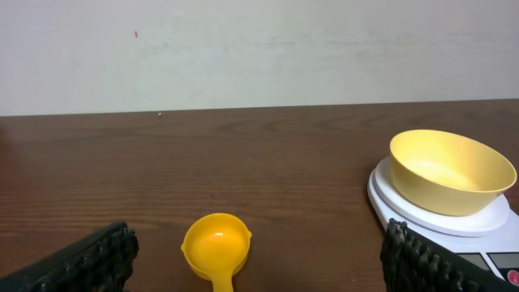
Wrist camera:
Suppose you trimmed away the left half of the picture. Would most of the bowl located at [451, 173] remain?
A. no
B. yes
B.
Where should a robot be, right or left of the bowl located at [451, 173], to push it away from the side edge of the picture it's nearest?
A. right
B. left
A.
